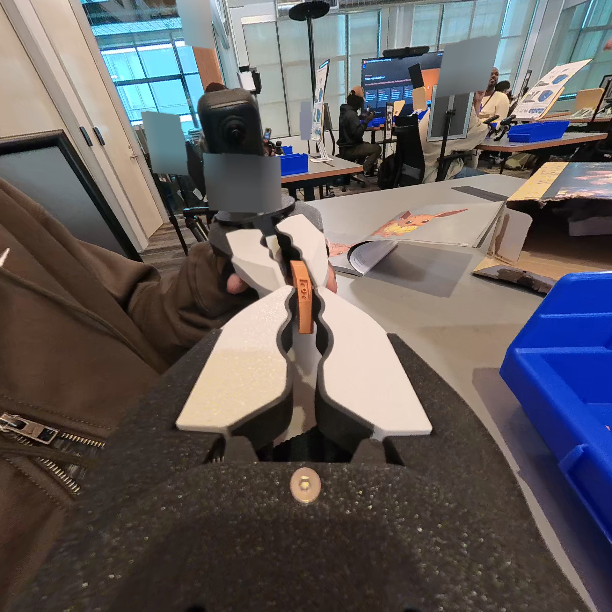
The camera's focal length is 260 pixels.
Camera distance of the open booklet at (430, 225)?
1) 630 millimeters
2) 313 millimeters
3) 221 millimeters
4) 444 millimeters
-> 2)
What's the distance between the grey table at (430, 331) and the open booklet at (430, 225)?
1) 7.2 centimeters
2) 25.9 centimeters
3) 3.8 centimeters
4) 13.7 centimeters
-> 4)
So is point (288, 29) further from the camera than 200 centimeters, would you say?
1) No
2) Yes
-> 2)
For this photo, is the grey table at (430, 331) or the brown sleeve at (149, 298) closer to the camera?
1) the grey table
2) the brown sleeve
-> 1)
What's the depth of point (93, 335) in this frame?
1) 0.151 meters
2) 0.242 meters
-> 2)
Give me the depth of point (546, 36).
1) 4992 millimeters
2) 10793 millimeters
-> 1)
